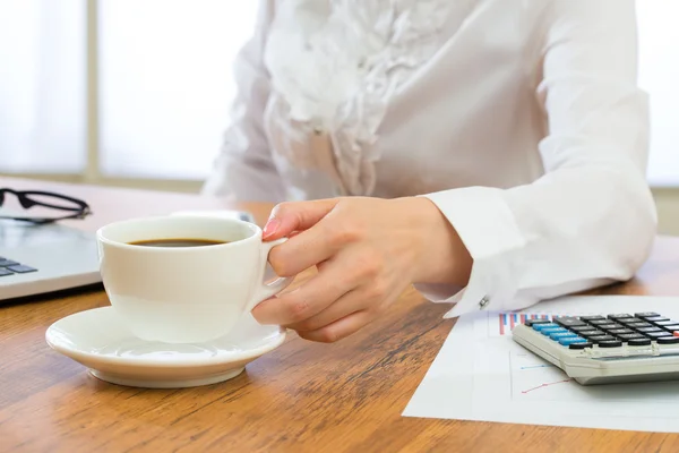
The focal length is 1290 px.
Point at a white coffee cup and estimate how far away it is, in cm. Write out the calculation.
Position in the image: (185, 276)
Edge pixels: (101, 272), (291, 279)
Size in the image = sqrt((291 - 101)**2 + (279 - 272)**2) = 190 px
Real size ~ 11.2 cm
Distance from the camera = focal length * real size / size in the image = 1290 * 11.2 / 190 = 76.0 cm
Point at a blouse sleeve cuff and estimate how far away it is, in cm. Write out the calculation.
Position in the image: (483, 249)
Edge pixels: (476, 187), (486, 308)
Size in the image = sqrt((486 - 476)**2 + (308 - 187)**2) = 121 px
Real size ~ 9.0 cm
Distance from the camera = focal length * real size / size in the image = 1290 * 9.0 / 121 = 96.0 cm
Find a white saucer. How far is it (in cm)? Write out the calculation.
Position in the image: (156, 357)
Edge pixels: (48, 343), (278, 345)
Size in the image = sqrt((278 - 48)**2 + (345 - 343)**2) = 230 px
Real size ~ 13.8 cm
Distance from the camera = focal length * real size / size in the image = 1290 * 13.8 / 230 = 77.4 cm
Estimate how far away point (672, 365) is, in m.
0.756
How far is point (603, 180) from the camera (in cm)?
105.0
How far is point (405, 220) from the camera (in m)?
0.896
